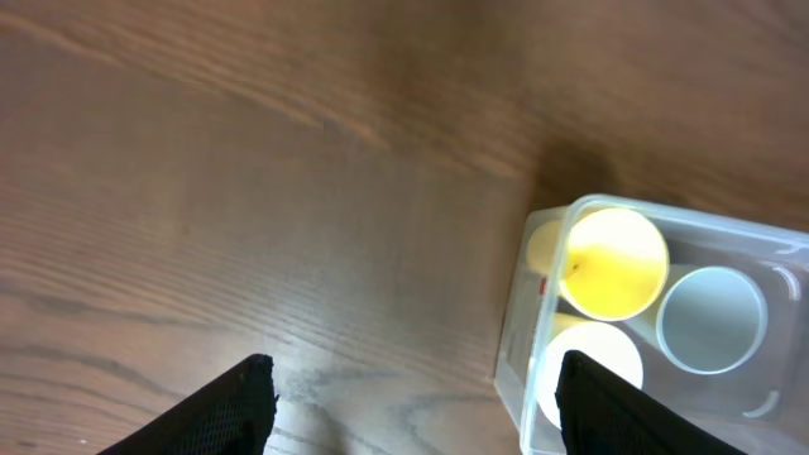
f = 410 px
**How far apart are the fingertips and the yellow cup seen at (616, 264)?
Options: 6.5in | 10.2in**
10.2in

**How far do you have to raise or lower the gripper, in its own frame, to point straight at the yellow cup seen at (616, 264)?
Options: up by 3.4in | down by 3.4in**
down by 3.4in

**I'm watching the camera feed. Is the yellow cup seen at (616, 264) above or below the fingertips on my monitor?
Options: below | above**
above

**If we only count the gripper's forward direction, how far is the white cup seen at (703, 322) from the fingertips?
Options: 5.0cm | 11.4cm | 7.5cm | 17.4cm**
17.4cm

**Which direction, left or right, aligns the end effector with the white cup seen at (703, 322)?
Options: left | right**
right

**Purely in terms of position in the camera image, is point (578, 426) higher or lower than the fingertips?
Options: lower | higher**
lower

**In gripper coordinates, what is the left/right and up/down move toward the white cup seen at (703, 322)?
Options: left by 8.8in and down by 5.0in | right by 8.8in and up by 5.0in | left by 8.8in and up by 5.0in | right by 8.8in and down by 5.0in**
right by 8.8in and down by 5.0in

